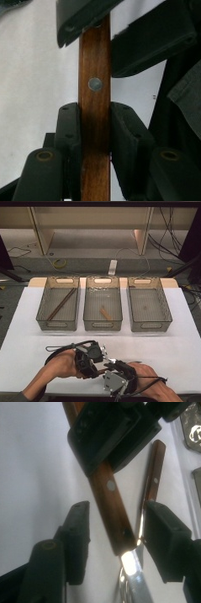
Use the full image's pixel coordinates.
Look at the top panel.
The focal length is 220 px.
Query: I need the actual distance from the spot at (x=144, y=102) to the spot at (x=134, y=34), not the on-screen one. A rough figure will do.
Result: Roughly 64 mm in a straight line.
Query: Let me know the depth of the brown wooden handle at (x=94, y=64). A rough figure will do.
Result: 88 mm.
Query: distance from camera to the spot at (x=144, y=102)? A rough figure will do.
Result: It's roughly 162 mm from the lens.
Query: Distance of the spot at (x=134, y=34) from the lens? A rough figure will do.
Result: About 110 mm.
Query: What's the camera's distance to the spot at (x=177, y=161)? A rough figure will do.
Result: The depth is 62 mm.
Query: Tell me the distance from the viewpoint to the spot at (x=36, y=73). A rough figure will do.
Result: It's 144 mm away.
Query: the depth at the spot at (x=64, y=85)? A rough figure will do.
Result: It's 148 mm away.
